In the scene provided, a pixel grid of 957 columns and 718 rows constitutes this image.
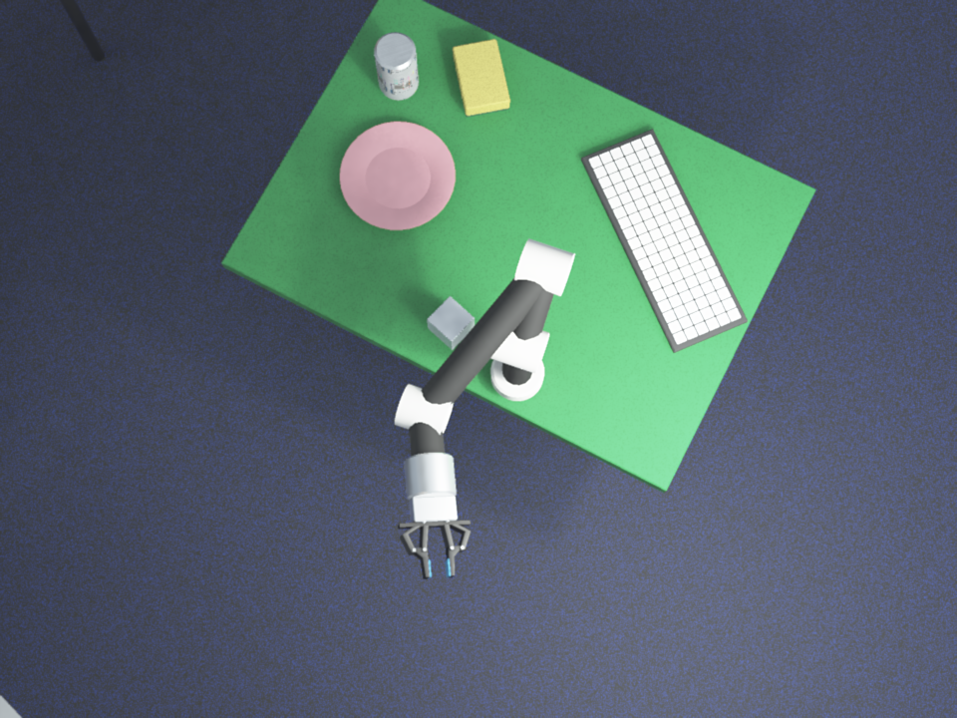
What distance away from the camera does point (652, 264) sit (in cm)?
233.2

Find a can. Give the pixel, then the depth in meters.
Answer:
(396,66), 2.303 meters

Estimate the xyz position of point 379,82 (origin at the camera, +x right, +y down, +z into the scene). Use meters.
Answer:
(-0.163, -0.456, 2.396)

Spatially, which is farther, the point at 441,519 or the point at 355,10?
the point at 355,10

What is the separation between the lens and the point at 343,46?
10.603ft

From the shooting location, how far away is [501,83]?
7.843ft

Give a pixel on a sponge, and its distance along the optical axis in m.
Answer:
[480,78], 2.393 m

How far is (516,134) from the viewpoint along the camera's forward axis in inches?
94.71

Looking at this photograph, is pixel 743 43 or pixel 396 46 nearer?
pixel 396 46

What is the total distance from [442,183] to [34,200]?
118.6 cm

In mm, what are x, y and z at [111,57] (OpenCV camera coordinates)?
(-815, -669, 3225)

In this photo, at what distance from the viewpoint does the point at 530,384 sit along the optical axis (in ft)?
7.431

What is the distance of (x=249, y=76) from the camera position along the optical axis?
10.544 ft

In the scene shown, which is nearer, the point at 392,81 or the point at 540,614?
the point at 392,81

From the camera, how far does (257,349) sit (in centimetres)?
306.0

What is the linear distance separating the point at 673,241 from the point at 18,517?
4.904 ft

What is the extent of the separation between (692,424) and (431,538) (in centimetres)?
84.6

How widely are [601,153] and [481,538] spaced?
0.932 meters

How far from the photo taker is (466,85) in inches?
94.08
